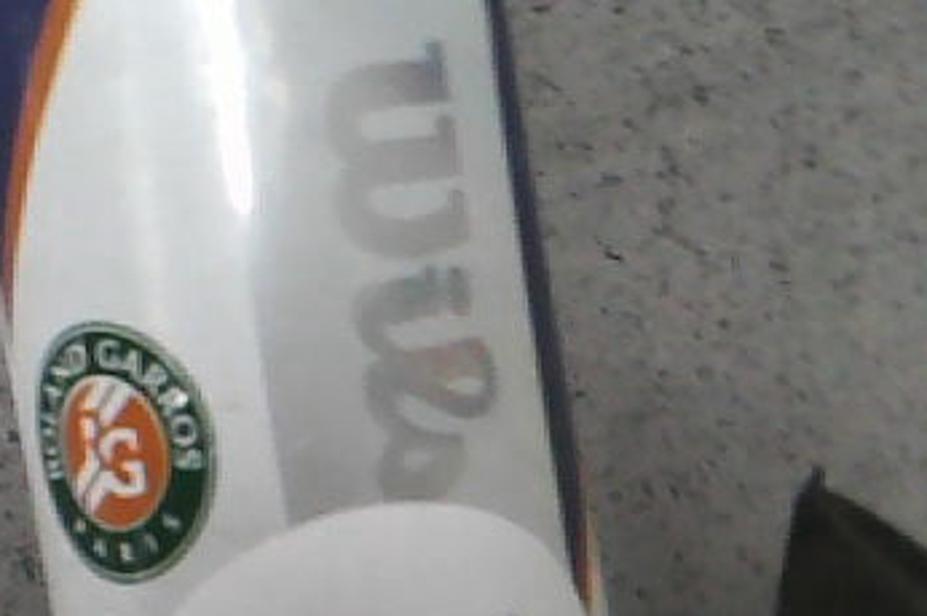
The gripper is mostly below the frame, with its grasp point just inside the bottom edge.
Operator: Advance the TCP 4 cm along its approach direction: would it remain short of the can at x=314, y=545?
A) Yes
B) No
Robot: B
